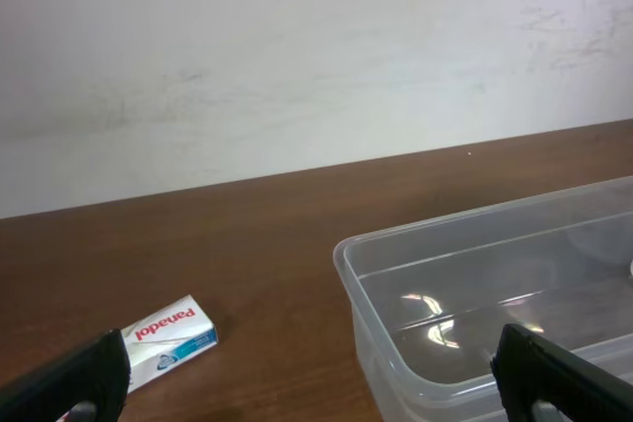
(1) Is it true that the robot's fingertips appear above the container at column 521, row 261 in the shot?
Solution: No.
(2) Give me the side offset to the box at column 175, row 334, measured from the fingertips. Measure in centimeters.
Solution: To be in line with the box at column 175, row 334, the fingertips should slide 11.0 centimeters to the left.
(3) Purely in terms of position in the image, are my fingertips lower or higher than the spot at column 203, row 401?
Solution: In the image, the fingertips appear higher than the spot at column 203, row 401.
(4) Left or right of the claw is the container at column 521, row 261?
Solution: Aligning the TCP with the container at column 521, row 261 requires a shift to the right.
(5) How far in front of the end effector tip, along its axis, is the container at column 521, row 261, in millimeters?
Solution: The approach depth from the fingertips to the container at column 521, row 261 is about 192 millimeters.
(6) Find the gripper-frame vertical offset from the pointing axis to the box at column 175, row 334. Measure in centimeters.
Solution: In the gripper's own frame, the vertical correction needed to align with the box at column 175, row 334 is 14.6 centimeters down.
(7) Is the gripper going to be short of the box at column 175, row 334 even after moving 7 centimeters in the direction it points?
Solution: Yes.
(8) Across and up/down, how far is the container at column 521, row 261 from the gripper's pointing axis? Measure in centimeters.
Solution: To line the gripper up with the container at column 521, row 261 in its own frame, it should move 17.0 centimeters to the right and 10.3 centimeters down.
